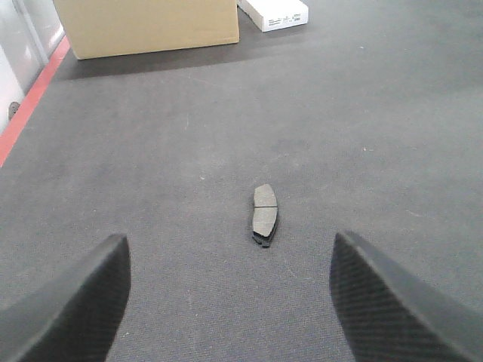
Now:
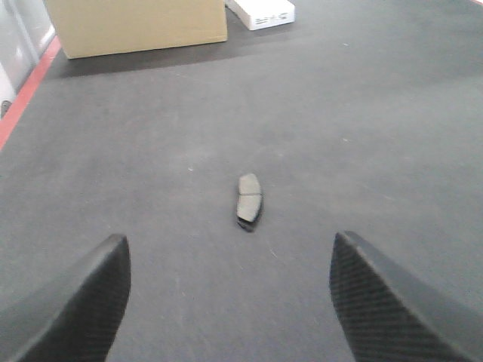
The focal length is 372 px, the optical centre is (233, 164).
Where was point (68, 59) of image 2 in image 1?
[77, 59]
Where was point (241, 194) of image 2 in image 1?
[256, 207]
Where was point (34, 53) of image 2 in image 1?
[43, 53]
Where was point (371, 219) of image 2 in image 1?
[395, 237]
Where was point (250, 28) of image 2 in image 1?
[263, 29]
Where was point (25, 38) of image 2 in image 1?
[34, 37]
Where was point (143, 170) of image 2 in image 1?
[154, 178]
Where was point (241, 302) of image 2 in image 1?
[257, 325]
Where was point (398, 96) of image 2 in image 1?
[419, 103]
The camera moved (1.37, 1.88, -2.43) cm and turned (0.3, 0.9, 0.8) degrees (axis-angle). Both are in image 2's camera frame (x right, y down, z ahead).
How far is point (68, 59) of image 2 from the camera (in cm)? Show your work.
In image 1: (77, 59)
Lens distortion: small
Corrected for the turn = (77, 59) rotated by (-0.3, -0.9, -0.8) degrees = (69, 63)
Shift in y = 63 - 59 = 4 px, too small to triangulate
Depth ≈ 104.9 cm
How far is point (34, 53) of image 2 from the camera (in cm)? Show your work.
In image 1: (43, 53)
Lens distortion: small
Corrected for the turn = (43, 53) rotated by (-0.3, -0.9, -0.8) degrees = (34, 57)
Shift in y = 57 - 53 = 4 px, too small to triangulate
Depth ≈ 108.7 cm
